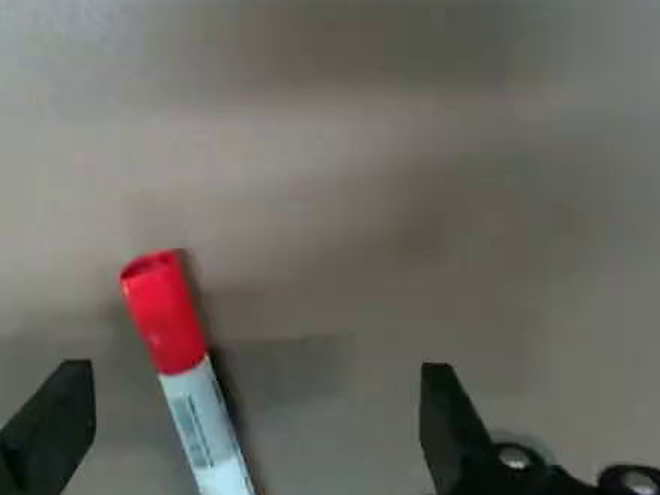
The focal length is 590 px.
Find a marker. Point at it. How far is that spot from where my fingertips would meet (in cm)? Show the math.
Where the fingertips would meet: pixel (260, 373), depth ≈ 15.6 cm
Marker: pixel (154, 280), depth ≈ 14.7 cm
Ahead = object depth − fingertip depth = 14.7 − 15.6 = -0.9 cm
Right of the fingertips ≈ -2.6 cm
Down from the fingertips ≈ -2.6 cm
Distance = √(ahead² + right² + down²) = √((-0.9)² + (-2.6)² + (-2.6)²) = 3.8 cm
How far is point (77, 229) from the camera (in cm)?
15.9
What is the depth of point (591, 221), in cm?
15.9
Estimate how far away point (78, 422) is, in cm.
13.2
